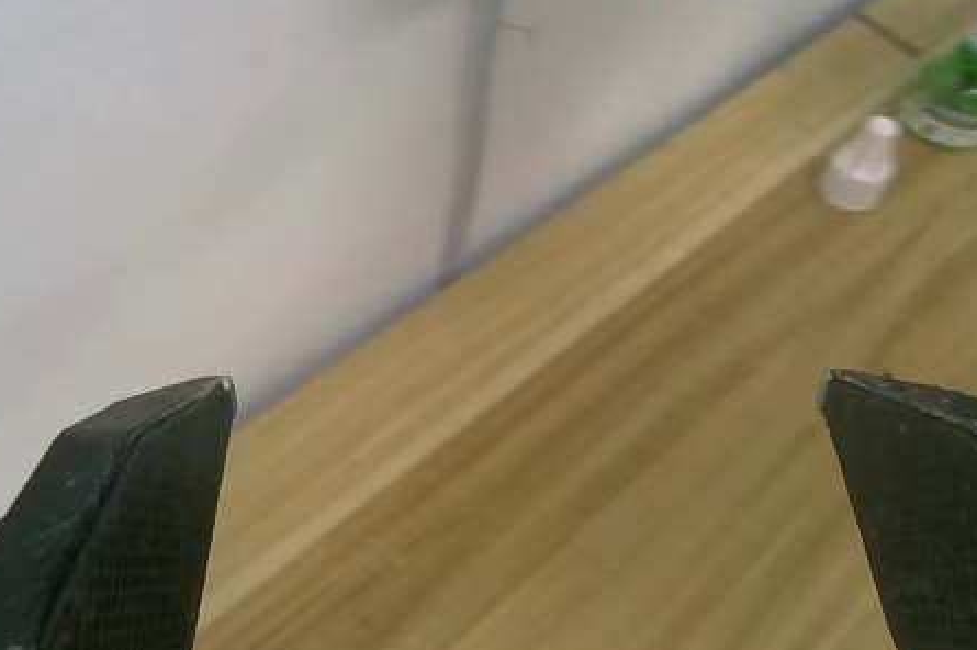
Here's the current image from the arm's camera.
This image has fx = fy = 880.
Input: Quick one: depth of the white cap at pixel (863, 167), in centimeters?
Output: 38.7 centimeters
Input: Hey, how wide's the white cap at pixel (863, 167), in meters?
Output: 0.027 meters
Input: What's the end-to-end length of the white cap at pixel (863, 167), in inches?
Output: 1.7 inches
